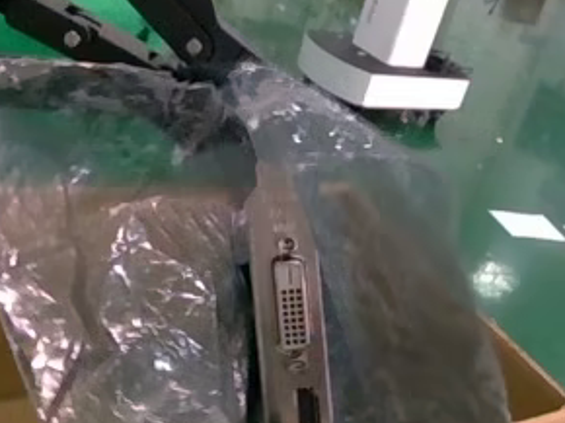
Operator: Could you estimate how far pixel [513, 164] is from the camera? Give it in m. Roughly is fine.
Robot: approx. 3.2 m
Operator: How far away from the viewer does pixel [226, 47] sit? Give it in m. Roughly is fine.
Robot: approx. 0.2 m
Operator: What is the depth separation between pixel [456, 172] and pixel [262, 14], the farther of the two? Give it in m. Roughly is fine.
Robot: approx. 1.3 m
